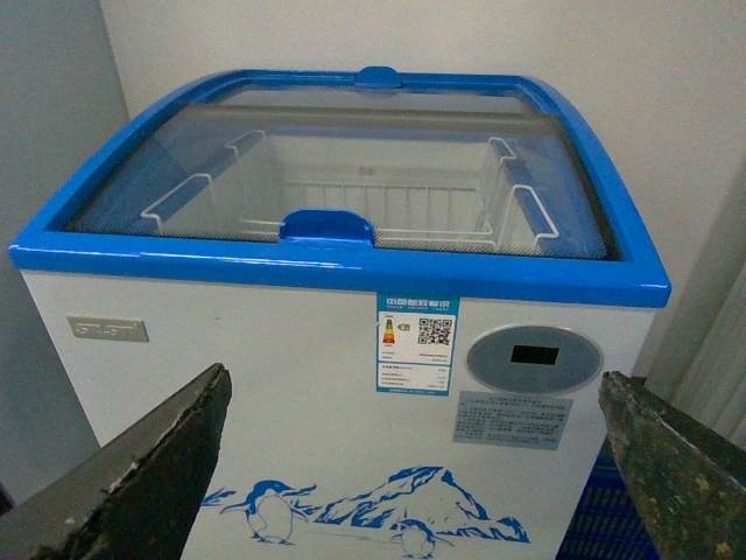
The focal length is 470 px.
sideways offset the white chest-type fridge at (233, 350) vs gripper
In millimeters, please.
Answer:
I'd say 129 mm left.
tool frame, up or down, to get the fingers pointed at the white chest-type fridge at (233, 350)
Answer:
It's down.
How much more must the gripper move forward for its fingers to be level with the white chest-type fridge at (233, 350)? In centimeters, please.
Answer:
24.5 cm from the fingertips.
